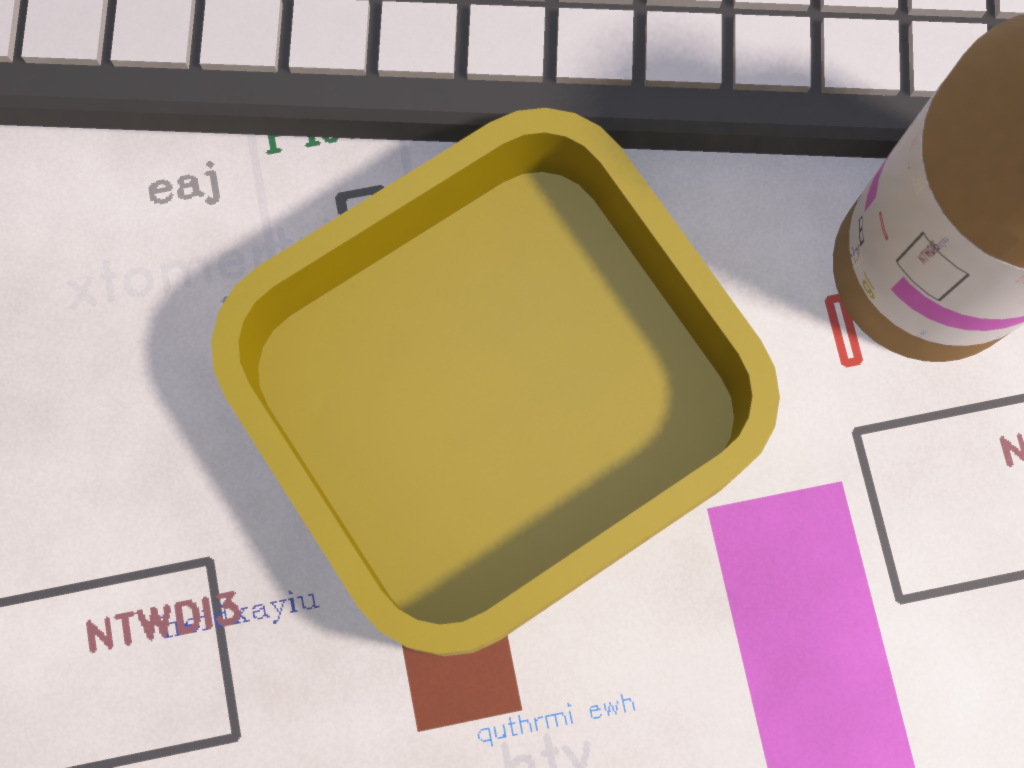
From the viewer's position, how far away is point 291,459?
0.261 metres

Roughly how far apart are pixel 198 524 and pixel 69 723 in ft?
0.155

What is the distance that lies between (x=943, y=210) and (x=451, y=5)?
0.118 metres

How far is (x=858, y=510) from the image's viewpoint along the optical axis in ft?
0.933

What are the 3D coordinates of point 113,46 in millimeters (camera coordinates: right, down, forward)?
(-85, -72, 288)

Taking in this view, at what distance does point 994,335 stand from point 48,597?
0.200 meters

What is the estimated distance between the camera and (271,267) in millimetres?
269

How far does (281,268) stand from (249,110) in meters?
0.042

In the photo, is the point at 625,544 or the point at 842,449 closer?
the point at 625,544

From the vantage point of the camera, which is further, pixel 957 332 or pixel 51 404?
pixel 51 404

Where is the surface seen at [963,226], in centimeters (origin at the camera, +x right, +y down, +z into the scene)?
(7.6, -2.6, 22.7)

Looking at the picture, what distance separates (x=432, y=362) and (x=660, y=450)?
5.2cm

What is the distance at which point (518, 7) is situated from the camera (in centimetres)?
29.0

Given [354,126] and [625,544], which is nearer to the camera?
[625,544]

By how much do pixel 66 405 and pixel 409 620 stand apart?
0.092 m

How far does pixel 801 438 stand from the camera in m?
0.288

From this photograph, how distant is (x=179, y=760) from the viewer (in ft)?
0.895

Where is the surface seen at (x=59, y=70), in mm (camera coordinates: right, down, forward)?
(-97, -67, 290)

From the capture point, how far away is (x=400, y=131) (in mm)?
295

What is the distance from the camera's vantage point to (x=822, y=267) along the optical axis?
29.6 cm

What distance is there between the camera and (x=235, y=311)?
0.877 feet
